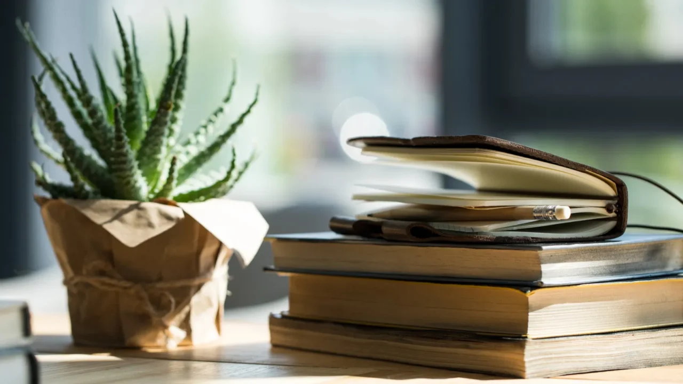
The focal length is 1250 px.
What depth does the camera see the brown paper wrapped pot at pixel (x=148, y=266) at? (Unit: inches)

Roughly 28.0 inches.

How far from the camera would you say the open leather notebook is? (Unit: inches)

I'd estimate 25.6 inches.

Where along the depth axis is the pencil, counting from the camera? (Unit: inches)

It's 26.1 inches away.

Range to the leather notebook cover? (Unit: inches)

Roughly 25.3 inches.

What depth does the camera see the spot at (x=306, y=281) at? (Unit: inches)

About 28.0 inches from the camera.

